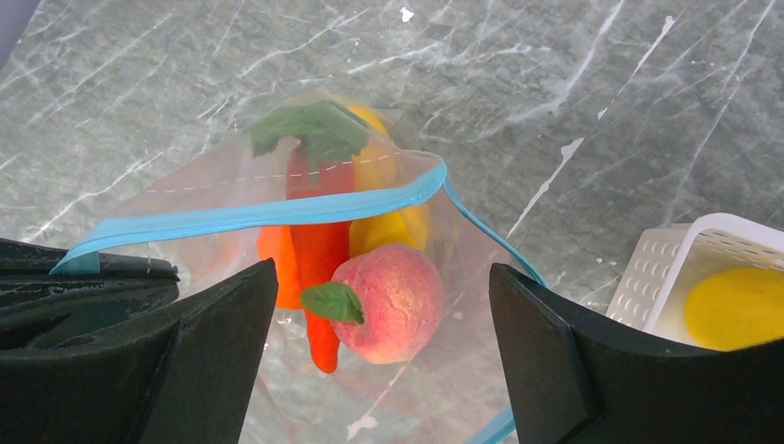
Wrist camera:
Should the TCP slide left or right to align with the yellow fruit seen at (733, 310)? I'd say right.
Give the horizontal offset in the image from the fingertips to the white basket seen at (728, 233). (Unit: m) About 0.199 m to the right, I think.
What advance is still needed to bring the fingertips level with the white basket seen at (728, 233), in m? Roughly 0.063 m.
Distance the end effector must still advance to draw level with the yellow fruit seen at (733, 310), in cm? Estimated 3.9 cm.
